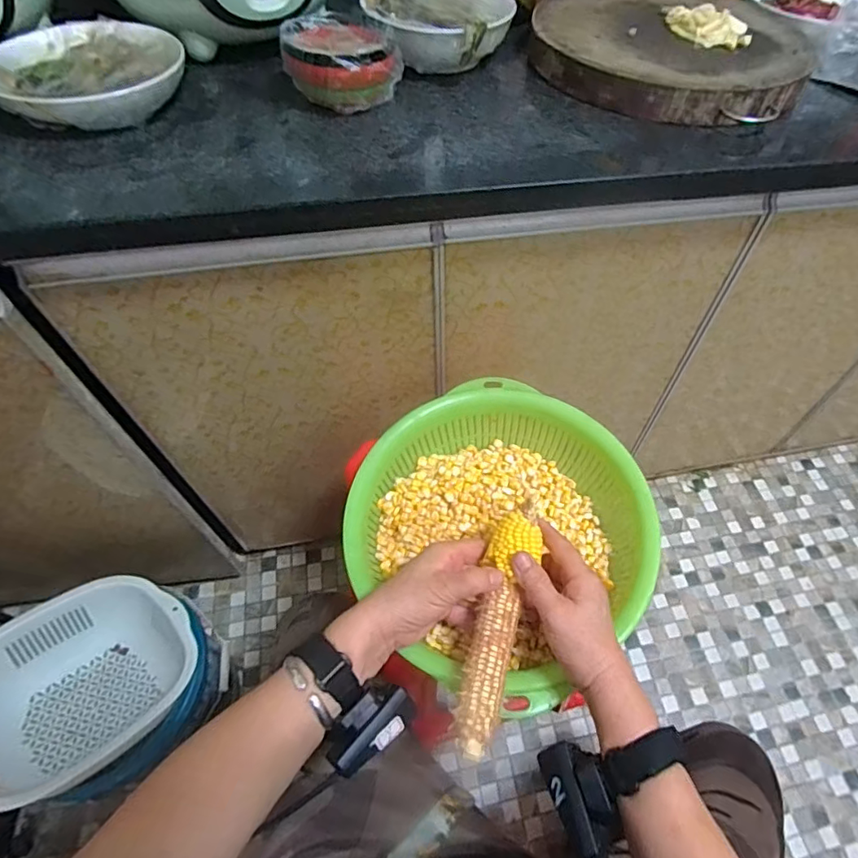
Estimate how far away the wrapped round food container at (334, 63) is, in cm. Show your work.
Endpoints: (282, 63), (403, 63)
True size ≈ 12.7 cm
Apparent size = 403 − 282 = 121 px
Focal length ≈ 520 px
Distance from the camera = focal length × true size / apparent size = 520 × 12.7 / 121 = 54.6 cm
